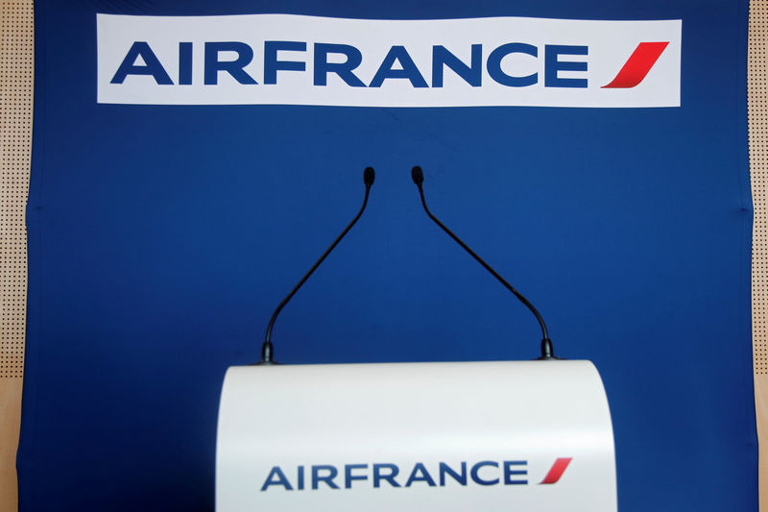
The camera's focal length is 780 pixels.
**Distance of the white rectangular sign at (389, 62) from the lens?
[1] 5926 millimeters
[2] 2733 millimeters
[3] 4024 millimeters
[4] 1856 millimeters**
4

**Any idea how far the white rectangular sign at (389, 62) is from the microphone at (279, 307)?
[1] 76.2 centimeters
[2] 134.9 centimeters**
1

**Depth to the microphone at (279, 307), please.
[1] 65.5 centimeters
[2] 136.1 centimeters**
2

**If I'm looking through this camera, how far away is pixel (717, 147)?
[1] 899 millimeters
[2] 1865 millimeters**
2

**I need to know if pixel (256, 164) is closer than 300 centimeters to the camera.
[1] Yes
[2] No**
1

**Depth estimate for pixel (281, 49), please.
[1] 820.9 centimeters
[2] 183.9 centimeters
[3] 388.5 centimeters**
2

